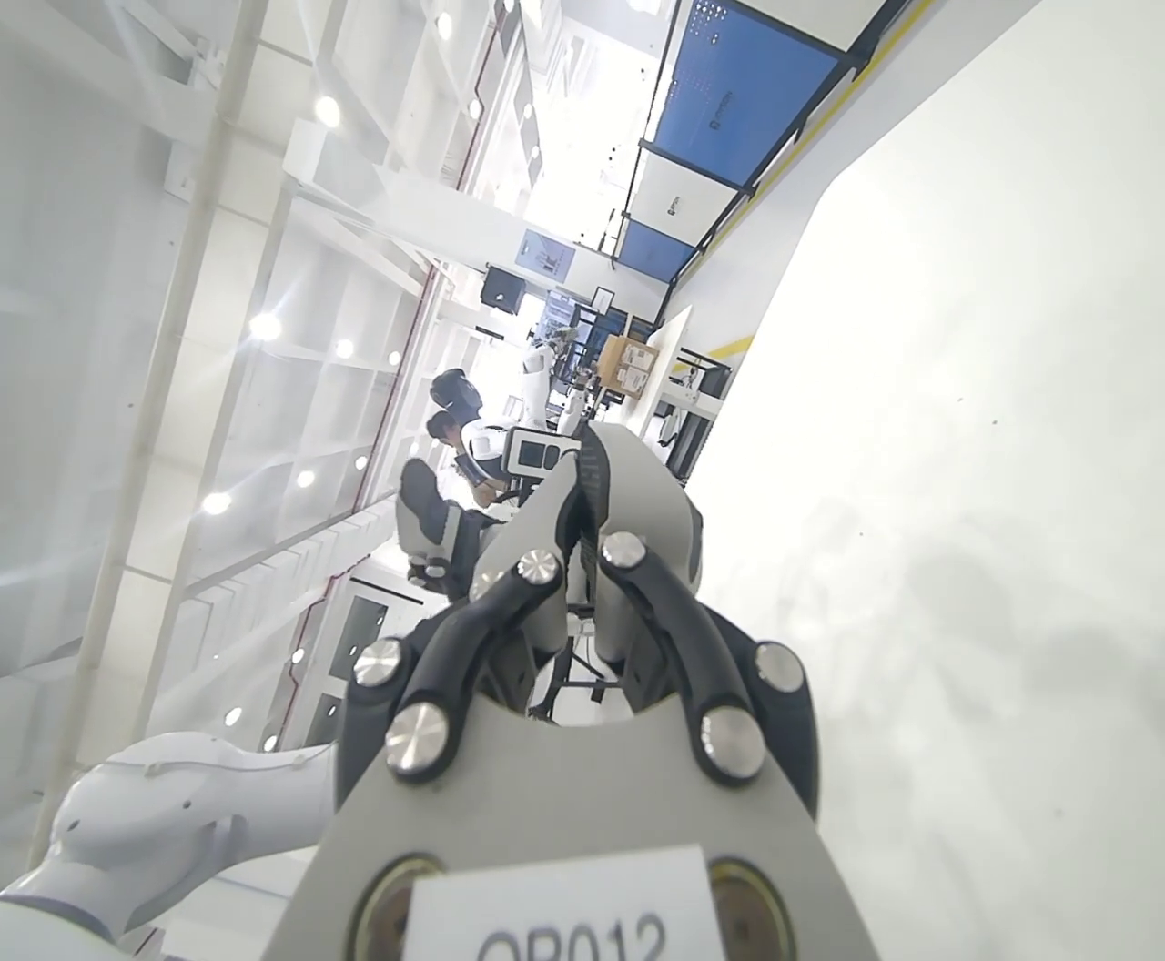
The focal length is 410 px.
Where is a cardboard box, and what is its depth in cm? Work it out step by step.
Position in the image: (624, 361)
Endpoints: (615, 390), (634, 340)
Apparent size = √((634 - 615)² + (390 - 340)²) = 53 px
Real size ≈ 23.2 cm
Depth = focal length · real size / apparent size = 410 · 23.2 / 53 = 179.5 cm
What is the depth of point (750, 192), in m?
3.246
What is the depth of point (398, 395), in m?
5.208
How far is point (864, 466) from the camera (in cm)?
28.5
